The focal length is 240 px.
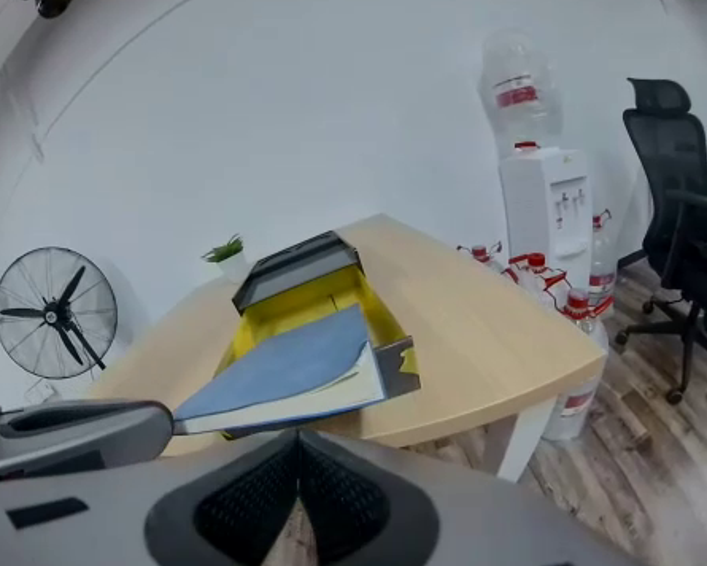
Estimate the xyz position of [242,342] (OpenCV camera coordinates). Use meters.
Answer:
(-0.147, 0.079, 0.289)

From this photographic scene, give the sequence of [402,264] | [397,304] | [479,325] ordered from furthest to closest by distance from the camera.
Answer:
[402,264] > [397,304] > [479,325]

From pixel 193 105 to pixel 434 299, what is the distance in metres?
1.20

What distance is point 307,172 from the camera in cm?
96.1

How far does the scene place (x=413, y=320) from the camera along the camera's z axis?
0.927 ft

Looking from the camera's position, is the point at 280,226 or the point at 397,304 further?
the point at 280,226

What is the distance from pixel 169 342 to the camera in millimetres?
473

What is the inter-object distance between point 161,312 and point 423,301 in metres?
1.43

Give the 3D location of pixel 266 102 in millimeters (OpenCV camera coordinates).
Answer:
(-320, -752, 836)

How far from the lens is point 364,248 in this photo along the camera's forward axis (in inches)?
24.68

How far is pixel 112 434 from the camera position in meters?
0.06

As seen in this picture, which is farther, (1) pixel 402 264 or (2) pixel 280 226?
(2) pixel 280 226

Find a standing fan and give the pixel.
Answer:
[53,312]

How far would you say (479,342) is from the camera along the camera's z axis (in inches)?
8.60

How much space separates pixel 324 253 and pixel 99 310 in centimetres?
141.9

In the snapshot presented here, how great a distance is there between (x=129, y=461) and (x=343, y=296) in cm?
34.1

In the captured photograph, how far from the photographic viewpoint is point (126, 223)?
90.1 cm

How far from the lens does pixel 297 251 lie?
48.7 centimetres
